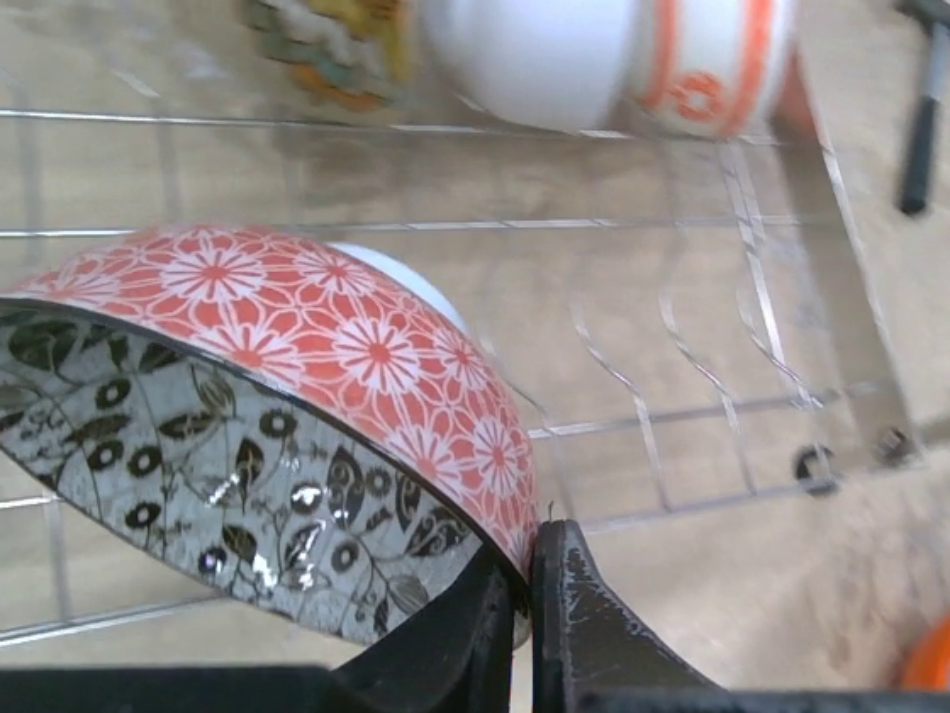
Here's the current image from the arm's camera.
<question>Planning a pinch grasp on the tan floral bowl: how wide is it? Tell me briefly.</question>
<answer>Looks like 3.3 inches.</answer>
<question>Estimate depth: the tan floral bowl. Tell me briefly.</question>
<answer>It's about 3.9 inches away.</answer>
